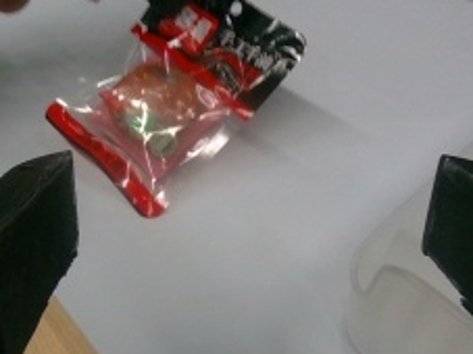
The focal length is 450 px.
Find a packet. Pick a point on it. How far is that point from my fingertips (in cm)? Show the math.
Where the fingertips would meet: pixel (241, 184), depth ≈ 11.2 cm
Packet: pixel (155, 119), depth ≈ 31.5 cm
Ahead = object depth − fingertip depth = 31.5 − 11.2 = 20.3 cm
Right of the fingertips ≈ -4.4 cm
Down from the fingertips ≈ -3.3 cm
Straight-line distance = √(ahead² + right² + down²) = √(20.3² + (-4.4)² + (-3.3)²) = 21.0 cm
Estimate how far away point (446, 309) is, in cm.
14.5
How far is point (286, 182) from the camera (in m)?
0.303
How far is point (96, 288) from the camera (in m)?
0.252
